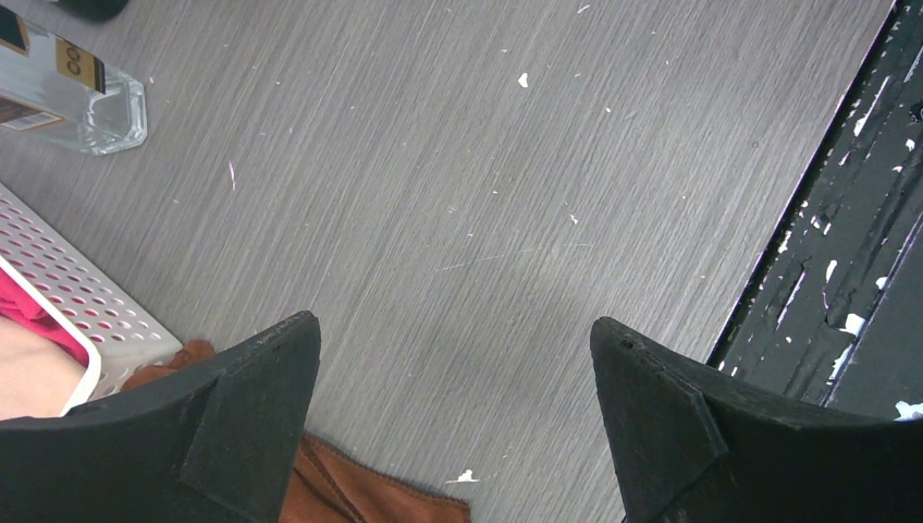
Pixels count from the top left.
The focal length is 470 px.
the brown cloth at (x=341, y=493) offset left or right of the fingertips ... 79 mm to the left.
forward TCP travel left to the bottle at (x=72, y=102) ... 228 mm.
